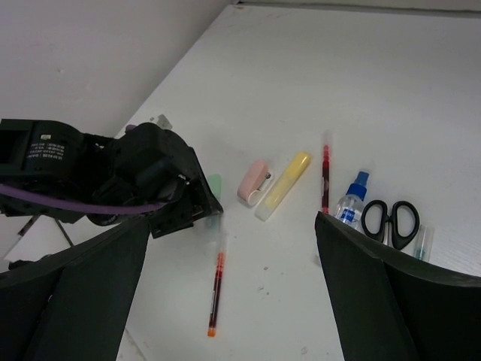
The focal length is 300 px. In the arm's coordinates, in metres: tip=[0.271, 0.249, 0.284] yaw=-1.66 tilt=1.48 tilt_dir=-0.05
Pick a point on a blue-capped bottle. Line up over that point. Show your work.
Blue-capped bottle: pixel (349, 207)
Where the gripper would land: (332, 313)
Offset right in the picture ≈ 0.046 m
Offset up in the picture ≈ 0.112 m
Picture right, in the arm's axes = (cos(yaw), sin(yaw)) = (cos(-1.66), sin(-1.66)) = (-0.089, -0.996)
Picture up, in the arm's axes = (-sin(yaw), cos(yaw)) = (0.996, -0.089)
Move = offset right × picture right + offset up × picture up = 0.046 × (-0.089, -0.996) + 0.112 × (0.996, -0.089) = (0.107, -0.056) m
New position = tip + move = (0.271, 0.249) + (0.107, -0.056) = (0.378, 0.193) m
Length of the move = √(0.107² + (-0.056)²) = 0.121 m
Lined up already (within 0.02 m)? 0.121 ≥ 0.02, so no
